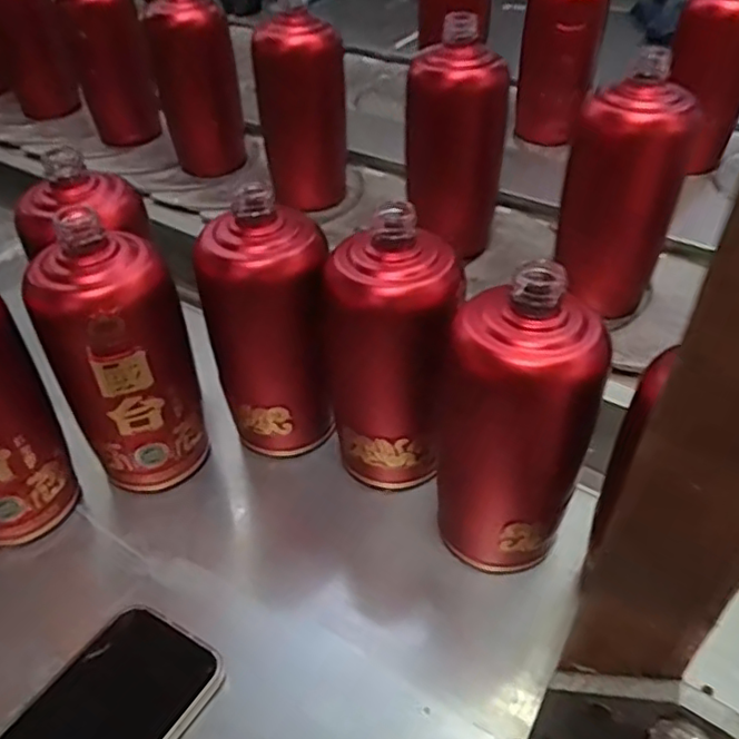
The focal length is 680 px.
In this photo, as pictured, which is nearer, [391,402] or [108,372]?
[108,372]

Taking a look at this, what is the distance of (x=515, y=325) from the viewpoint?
1.096 ft

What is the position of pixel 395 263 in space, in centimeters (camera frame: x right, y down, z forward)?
(1.5, -5.9, 38.4)

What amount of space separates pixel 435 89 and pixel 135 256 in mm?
283

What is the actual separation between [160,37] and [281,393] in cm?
45.1

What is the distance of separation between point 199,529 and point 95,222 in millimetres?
203

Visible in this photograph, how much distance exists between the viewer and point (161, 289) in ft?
1.315

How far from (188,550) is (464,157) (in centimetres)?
37.9

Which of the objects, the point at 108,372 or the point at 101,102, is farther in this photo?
the point at 101,102

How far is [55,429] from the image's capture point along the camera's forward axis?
1.369ft

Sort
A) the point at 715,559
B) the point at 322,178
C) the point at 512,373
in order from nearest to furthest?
the point at 715,559, the point at 512,373, the point at 322,178

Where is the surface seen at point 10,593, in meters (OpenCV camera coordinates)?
(-0.223, 0.139, 0.416)

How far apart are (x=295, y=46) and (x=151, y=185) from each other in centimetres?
23.1

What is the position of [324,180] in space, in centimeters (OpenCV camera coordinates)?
(-4.5, -18.8, 69.1)

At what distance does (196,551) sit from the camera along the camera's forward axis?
0.433m

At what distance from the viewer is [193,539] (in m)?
0.441

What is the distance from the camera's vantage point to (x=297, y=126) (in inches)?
26.00

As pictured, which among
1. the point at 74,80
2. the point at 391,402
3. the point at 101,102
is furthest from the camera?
the point at 74,80

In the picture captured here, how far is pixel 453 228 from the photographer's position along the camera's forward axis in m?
0.604

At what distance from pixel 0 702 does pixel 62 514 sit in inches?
4.78

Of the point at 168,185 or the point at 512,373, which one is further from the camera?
the point at 168,185

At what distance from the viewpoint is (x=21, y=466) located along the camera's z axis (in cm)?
39.9

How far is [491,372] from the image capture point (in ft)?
1.108
